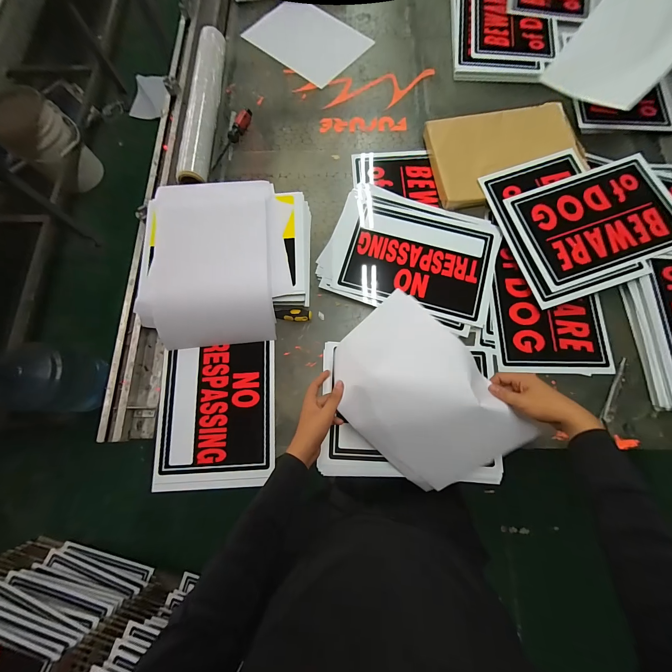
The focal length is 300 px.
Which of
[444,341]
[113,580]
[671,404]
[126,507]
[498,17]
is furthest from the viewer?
[126,507]

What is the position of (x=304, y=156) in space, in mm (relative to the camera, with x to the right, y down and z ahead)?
(-88, -500, 829)

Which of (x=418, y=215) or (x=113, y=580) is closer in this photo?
(x=418, y=215)

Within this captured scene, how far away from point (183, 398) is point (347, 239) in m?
0.527

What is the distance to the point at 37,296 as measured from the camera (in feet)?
4.649

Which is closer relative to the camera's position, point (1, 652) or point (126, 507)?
point (1, 652)

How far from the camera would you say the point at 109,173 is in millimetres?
1933

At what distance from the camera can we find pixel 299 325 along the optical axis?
0.686 metres

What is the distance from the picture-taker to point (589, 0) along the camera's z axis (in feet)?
3.007

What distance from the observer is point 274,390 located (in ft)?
2.145

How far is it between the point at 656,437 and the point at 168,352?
1.067 m

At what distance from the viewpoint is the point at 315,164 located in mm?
823

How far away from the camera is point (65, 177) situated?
1.596 meters

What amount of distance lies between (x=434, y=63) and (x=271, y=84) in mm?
506

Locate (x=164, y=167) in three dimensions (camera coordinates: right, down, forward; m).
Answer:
(-0.459, -0.452, 0.795)

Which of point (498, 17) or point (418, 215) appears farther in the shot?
point (498, 17)

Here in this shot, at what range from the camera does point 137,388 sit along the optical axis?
654 mm

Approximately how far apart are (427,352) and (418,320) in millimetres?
62

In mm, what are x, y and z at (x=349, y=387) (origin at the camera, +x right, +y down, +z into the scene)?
(25, 95, 548)

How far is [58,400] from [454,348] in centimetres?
160.2

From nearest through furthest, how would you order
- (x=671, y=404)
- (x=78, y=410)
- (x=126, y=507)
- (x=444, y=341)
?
(x=444, y=341)
(x=671, y=404)
(x=78, y=410)
(x=126, y=507)

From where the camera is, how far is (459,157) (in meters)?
0.765

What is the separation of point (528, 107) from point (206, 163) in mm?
886
